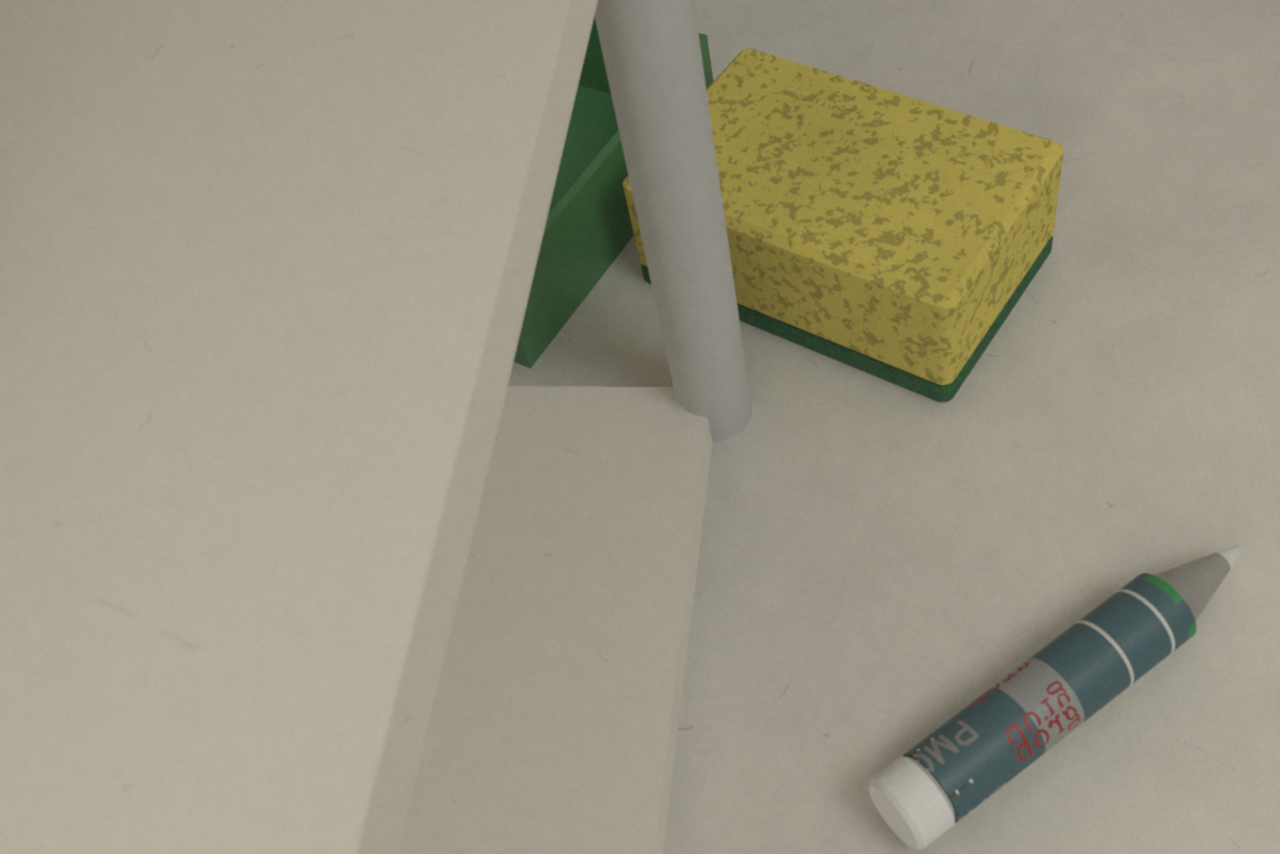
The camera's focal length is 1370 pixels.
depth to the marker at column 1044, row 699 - 0.27 m
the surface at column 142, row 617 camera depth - 0.14 m
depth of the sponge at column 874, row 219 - 0.32 m
